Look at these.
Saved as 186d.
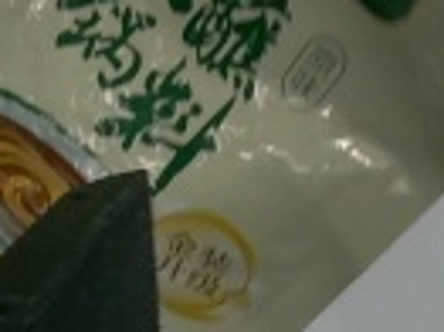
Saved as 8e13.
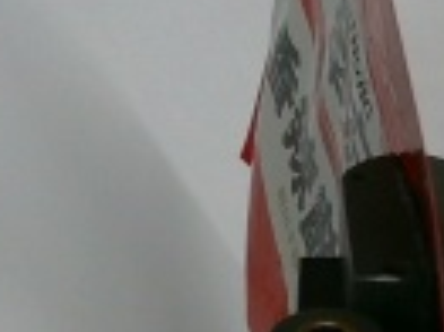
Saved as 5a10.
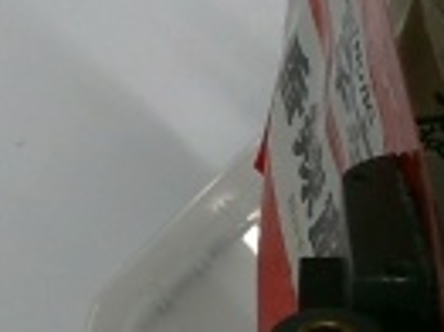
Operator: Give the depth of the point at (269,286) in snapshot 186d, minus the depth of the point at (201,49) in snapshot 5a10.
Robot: -22.9 centimeters
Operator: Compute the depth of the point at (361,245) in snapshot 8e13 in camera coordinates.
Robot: 8.6 centimeters
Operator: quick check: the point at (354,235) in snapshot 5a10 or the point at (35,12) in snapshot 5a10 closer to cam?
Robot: the point at (354,235) in snapshot 5a10
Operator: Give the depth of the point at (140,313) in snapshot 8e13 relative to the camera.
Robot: 36.8 centimeters
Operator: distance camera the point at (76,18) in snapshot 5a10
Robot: 40.5 centimeters
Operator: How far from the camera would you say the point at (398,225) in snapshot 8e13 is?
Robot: 8.9 centimeters
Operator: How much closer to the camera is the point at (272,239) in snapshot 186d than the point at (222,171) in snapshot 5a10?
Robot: 21.3 centimeters
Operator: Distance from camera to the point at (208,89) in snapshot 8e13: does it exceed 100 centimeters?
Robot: no
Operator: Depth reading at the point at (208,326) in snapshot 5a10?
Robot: 34.8 centimeters
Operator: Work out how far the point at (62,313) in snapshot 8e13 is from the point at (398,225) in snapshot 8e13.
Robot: 30.0 centimeters
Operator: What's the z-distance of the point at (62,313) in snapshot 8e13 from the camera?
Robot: 36.6 centimeters
